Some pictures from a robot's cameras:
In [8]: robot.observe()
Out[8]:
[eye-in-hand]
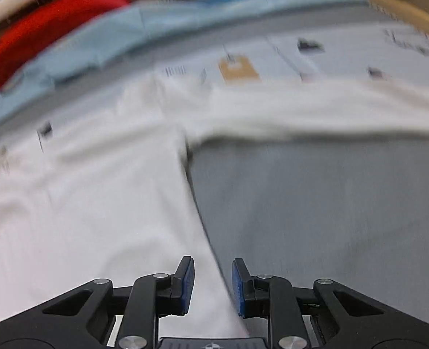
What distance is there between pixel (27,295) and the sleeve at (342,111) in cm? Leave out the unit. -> 48
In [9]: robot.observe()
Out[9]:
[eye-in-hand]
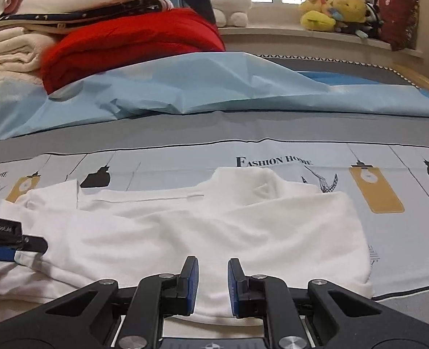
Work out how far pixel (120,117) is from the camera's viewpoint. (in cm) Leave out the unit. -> 65
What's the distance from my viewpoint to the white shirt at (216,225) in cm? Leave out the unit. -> 25
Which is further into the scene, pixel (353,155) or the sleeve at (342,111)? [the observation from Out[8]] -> sleeve at (342,111)
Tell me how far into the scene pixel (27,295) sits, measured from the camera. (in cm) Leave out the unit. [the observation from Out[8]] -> 25
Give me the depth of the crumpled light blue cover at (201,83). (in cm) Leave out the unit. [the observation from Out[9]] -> 63
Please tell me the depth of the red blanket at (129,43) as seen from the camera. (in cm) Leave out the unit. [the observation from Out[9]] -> 64
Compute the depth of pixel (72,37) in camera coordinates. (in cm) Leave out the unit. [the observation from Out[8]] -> 66
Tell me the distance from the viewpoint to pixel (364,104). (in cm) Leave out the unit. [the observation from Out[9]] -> 60
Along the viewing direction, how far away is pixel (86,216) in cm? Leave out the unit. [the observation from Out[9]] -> 31
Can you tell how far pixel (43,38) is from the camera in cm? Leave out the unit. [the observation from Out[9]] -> 70
